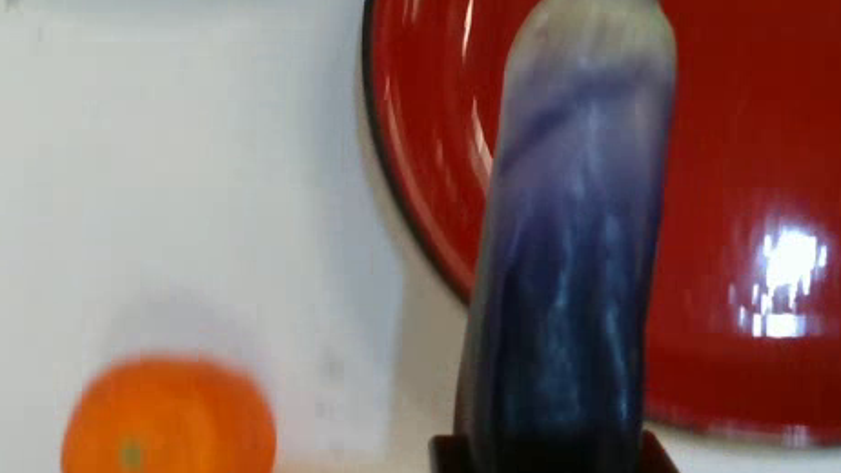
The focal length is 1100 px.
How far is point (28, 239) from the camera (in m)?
0.385
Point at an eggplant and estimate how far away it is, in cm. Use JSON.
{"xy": [570, 266], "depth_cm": 15.4}
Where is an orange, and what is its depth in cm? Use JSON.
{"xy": [168, 446], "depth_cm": 31.6}
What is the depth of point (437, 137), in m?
0.339
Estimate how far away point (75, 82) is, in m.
0.388
